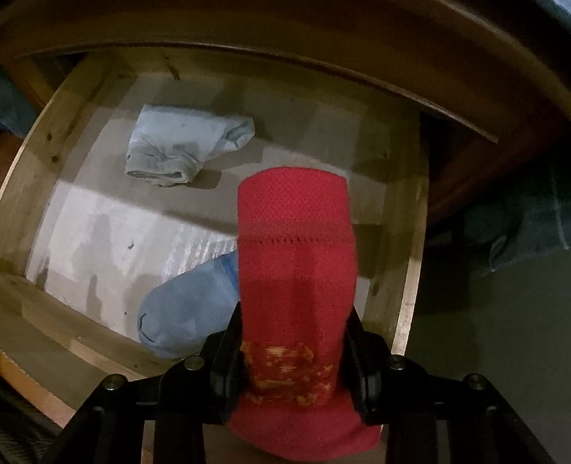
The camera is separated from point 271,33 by 10.5 cm.
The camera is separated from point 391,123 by 25.9 cm.
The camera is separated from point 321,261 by 8.8 cm.
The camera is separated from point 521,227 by 12.7 cm.
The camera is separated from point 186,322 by 16.8 cm.
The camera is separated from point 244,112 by 26.4 cm.
